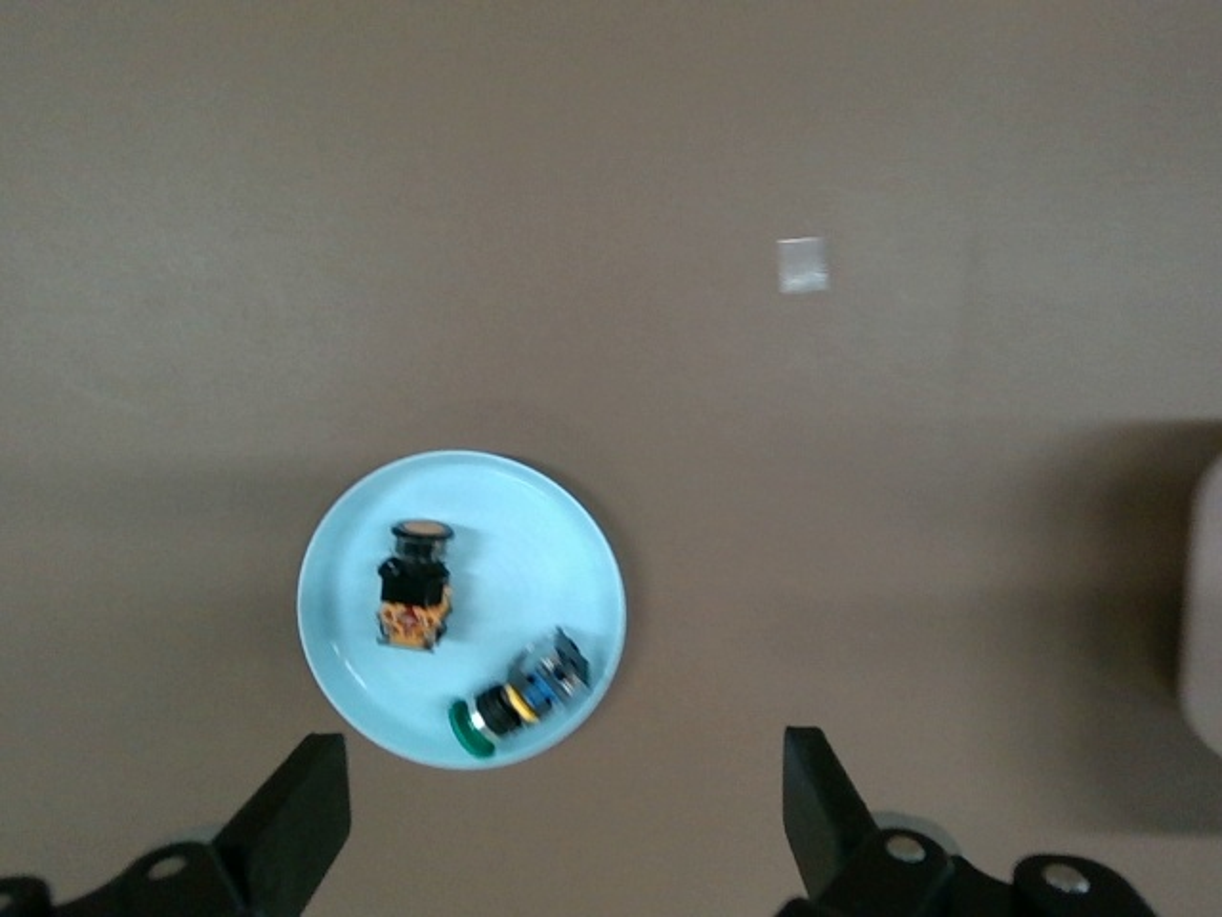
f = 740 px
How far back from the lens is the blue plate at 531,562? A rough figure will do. 17 in
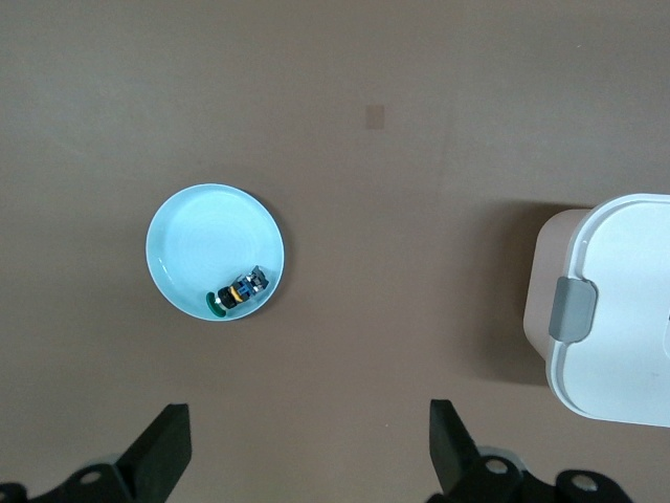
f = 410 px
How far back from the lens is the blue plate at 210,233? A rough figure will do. 22 in
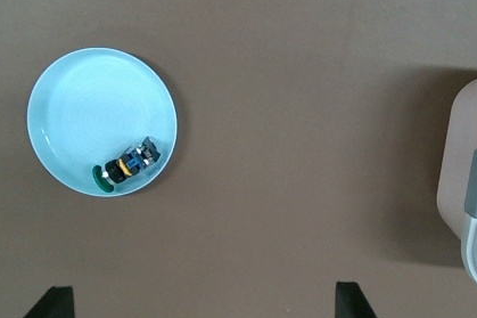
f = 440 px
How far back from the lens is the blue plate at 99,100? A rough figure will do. 22 in
